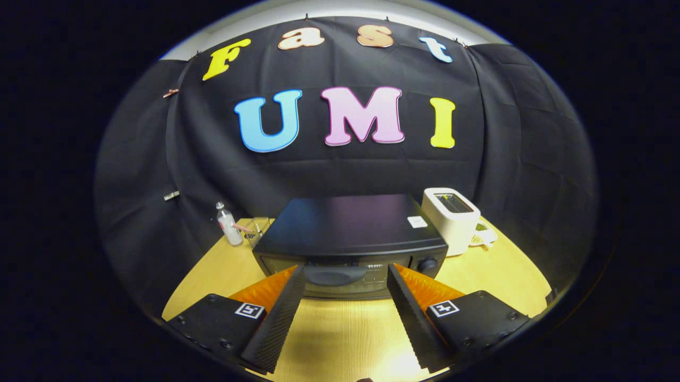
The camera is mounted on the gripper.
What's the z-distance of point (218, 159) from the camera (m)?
Approximately 0.653 m.
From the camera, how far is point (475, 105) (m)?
0.664 m from the camera.
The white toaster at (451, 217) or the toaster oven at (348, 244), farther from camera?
The white toaster is the more distant one.
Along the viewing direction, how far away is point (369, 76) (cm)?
Its depth is about 60.5 cm.
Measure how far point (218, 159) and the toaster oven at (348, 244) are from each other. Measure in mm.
Somewhere around 789 mm.
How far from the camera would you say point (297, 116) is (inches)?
Maybe 25.8 in.
